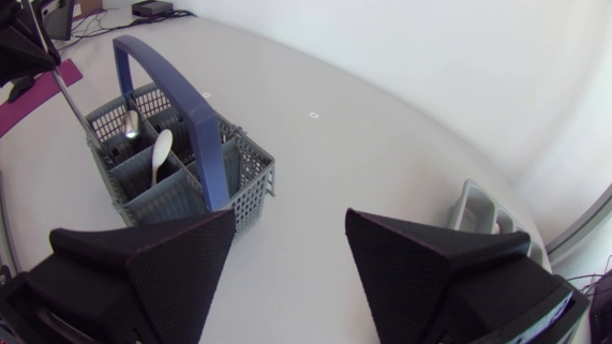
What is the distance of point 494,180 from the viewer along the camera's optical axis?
0.52m

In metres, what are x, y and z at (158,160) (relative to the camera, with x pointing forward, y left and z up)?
(0.218, 0.151, 0.010)

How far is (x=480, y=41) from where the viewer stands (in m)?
0.43

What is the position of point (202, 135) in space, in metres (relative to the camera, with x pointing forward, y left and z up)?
(0.133, 0.061, 0.021)

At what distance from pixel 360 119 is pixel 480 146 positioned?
412 millimetres

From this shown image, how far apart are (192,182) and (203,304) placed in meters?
0.16

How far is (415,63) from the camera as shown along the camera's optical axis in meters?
0.57

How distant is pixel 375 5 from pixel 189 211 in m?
0.64

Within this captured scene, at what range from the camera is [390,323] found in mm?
71

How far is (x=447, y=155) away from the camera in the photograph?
527 mm

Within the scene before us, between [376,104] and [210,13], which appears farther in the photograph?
[210,13]

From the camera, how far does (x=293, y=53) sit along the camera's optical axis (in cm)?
69.1

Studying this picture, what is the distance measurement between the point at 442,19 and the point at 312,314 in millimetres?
671

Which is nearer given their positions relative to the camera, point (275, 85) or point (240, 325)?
point (240, 325)

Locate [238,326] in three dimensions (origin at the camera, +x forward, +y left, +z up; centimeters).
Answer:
(22.9, 7.3, -17.7)

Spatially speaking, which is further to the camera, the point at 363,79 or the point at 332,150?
the point at 363,79

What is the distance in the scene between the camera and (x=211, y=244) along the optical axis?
0.08m

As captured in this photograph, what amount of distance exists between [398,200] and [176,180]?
0.34 m

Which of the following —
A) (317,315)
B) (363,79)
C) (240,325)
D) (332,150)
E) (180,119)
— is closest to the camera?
(240,325)

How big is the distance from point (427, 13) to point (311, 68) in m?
0.36

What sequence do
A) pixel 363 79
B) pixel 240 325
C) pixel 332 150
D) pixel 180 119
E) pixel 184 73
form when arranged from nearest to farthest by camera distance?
pixel 240 325 → pixel 180 119 → pixel 332 150 → pixel 184 73 → pixel 363 79

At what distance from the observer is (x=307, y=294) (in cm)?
27.2

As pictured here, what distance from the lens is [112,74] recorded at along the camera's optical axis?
455mm
